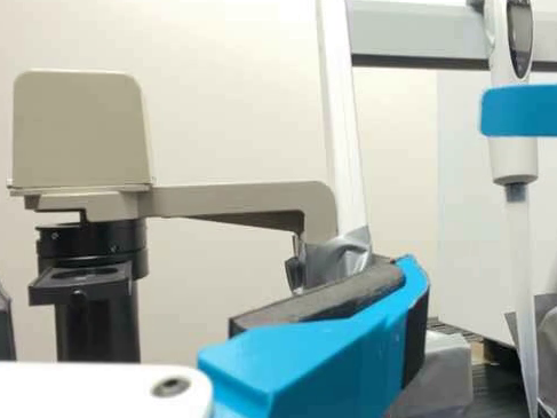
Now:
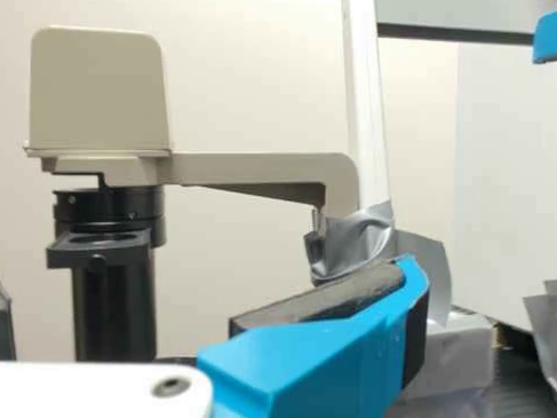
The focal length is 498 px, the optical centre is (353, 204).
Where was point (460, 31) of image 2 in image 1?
[431, 60]
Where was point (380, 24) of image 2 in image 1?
[355, 55]
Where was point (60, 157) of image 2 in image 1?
[43, 195]
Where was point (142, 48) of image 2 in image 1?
[122, 88]
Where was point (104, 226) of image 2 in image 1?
[87, 260]
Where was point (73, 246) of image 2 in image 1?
[55, 283]
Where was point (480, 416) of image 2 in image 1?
out of view
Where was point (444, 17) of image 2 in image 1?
[416, 47]
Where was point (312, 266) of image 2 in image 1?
[293, 291]
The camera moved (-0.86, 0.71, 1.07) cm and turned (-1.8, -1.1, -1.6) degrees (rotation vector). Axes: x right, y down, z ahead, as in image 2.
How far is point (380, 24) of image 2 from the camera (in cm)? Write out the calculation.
Match in image 1: (355, 55)
Lens distortion: small
Corrected for the turn = (355, 55) rotated by (1.8, 1.1, 1.6) degrees = (369, 38)
Shift in y = 38 - 24 = 14 px
Pixels from centre = 38 - 204 = -166 px
Depth = (focal length × move down - pixels from centre × move ahead) / shift = (498 × 0.71 - (-166) × 1.07) / 14 = (353.58 - (-177.62)) / 14 = 531.2 / 14 = 37.9 cm
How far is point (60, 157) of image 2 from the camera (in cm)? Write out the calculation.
Match in image 1: (43, 195)
Lens distortion: small
Corrected for the turn = (43, 195) rotated by (1.8, 1.1, 1.6) degrees = (56, 171)
Shift in y = 171 - 157 = 14 px
Pixels from centre = 171 - 204 = -33 px
Depth = (focal length × move down - pixels from centre × move ahead) / shift = (498 × 0.71 - (-33) × 1.07) / 14 = (353.58 - (-35.31)) / 14 = 388.89 / 14 = 27.8 cm
